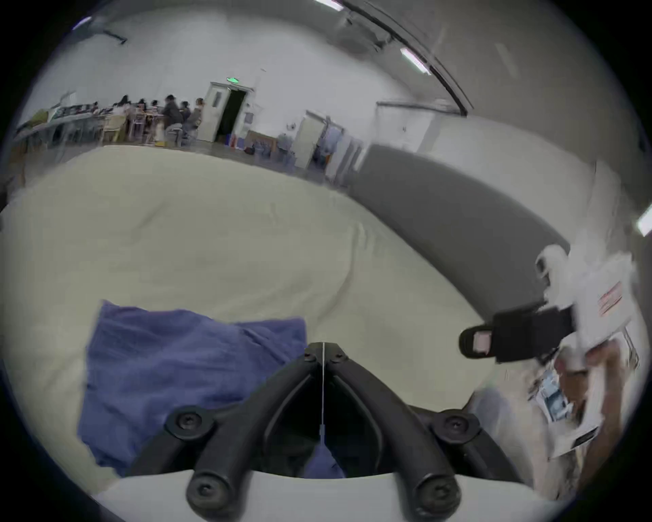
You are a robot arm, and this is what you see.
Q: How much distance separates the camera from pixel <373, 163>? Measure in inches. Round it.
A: 51 in.
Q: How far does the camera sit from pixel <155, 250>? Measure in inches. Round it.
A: 10 in.
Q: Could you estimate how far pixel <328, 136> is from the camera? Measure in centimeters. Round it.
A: 692 cm.
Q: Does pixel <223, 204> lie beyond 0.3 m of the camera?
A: Yes.
